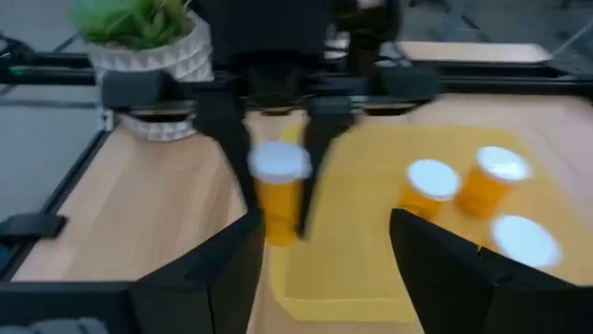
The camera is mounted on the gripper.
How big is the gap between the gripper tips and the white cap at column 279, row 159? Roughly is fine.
about 5 cm
